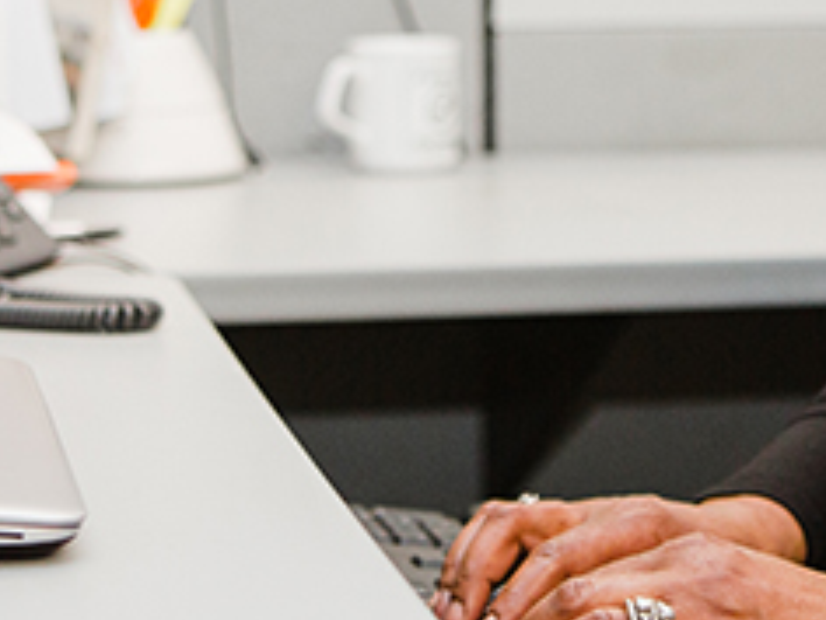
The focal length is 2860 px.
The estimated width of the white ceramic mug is 0.12 m.
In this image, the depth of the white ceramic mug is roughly 2.31 m.
